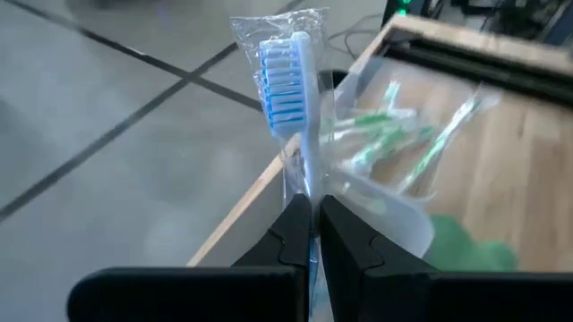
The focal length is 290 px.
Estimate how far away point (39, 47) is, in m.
2.265
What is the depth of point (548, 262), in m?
0.290
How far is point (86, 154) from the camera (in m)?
1.540
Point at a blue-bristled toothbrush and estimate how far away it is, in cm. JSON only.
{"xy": [291, 102], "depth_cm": 9.1}
